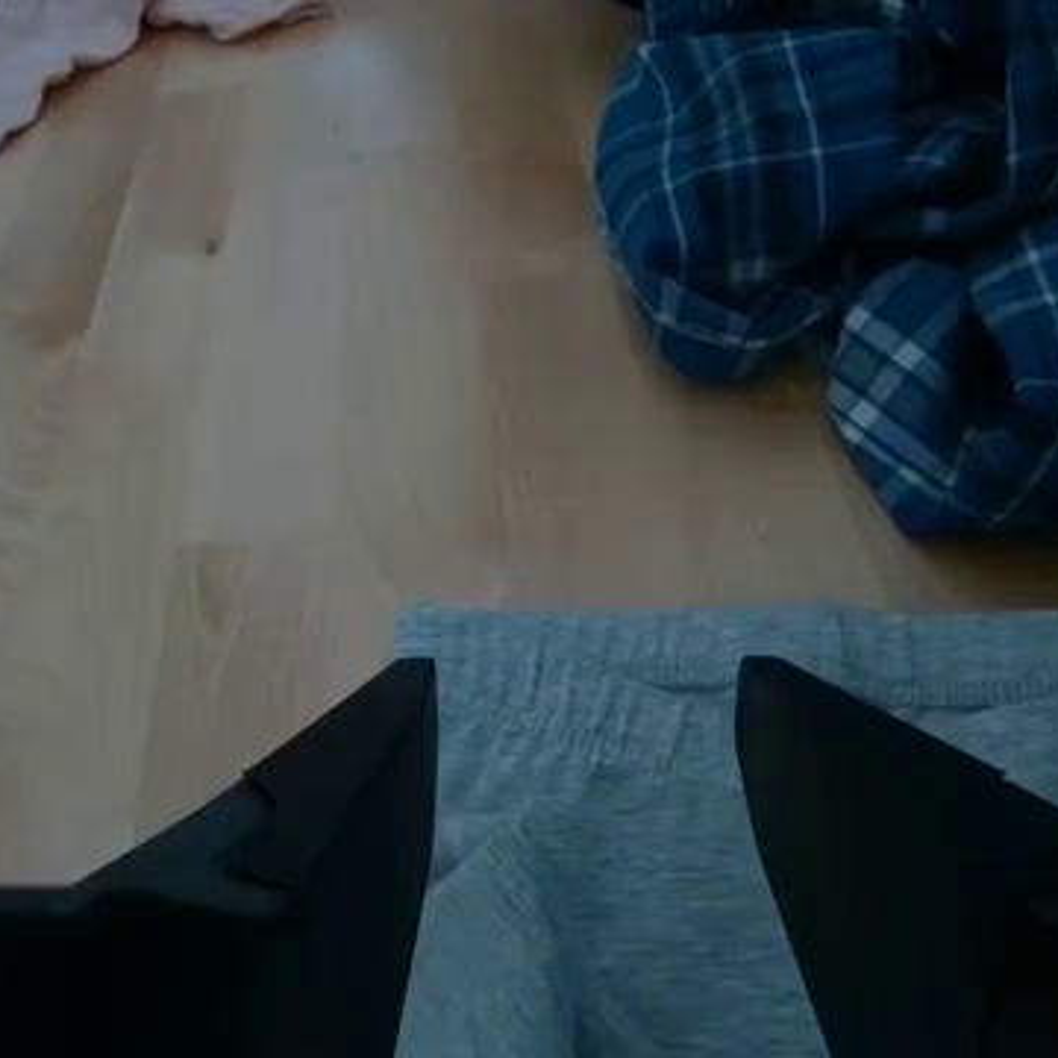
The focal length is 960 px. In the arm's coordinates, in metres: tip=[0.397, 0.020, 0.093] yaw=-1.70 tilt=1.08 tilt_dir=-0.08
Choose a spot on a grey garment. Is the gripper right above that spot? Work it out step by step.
Grey garment: at (601, 944)
Going straight down, the gripper lands at: (594, 952)
Offset right in the picture ~ 0.001 m
Offset up in the picture ~ 0.001 m
Picture right, in the arm's axes = (cos(yaw), sin(yaw)) = (cos(-1.70), sin(-1.70)) = (-0.129, -0.992)
Picture up, in the arm's axes = (-sin(yaw), cos(yaw)) = (0.992, -0.129)
Move = offset right * picture right + offset up * picture up = 0.001 * (-0.129, -0.992) + 0.001 * (0.992, -0.129) = (0.001, -0.001) m
Goal = tip + move = (0.397, 0.020) + (0.001, -0.001) = (0.398, 0.019) m
Length of the move = sqrt(0.001**2 + (-0.001)**2) = 0.001 m
Lined up (within 0.02 m)? 0.001 < 0.02, so yes
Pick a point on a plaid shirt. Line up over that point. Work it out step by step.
Plaid shirt: at (909, 186)
Going straight down, the gripper lands at: (594, 952)
Offset right in the picture ~ 0.087 m
Offset up in the picture ~ 0.155 m
Picture right, in the arm's axes = (cos(yaw), sin(yaw)) = (cos(-1.70), sin(-1.70)) = (-0.129, -0.992)
Picture up, in the arm's axes = (-sin(yaw), cos(yaw)) = (0.992, -0.129)
Move = offset right * picture right + offset up * picture up = 0.087 * (-0.129, -0.992) + 0.155 * (0.992, -0.129) = (0.143, -0.106) m
Goal = tip + move = (0.397, 0.020) + (0.143, -0.106) = (0.540, -0.086) m
Length of the move = sqrt(0.143**2 + (-0.106)**2) = 0.178 m
Lined up before the move (within 0.02 m)? 0.178 >= 0.02, so no
